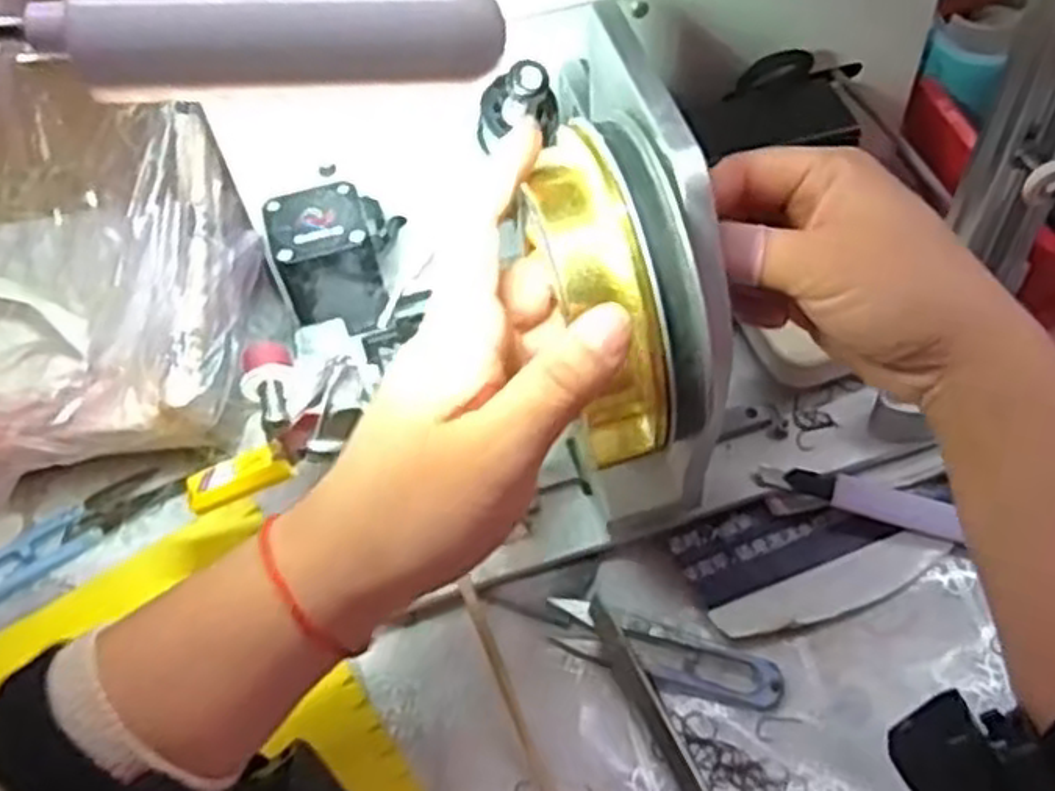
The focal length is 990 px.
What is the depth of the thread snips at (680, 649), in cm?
41.9
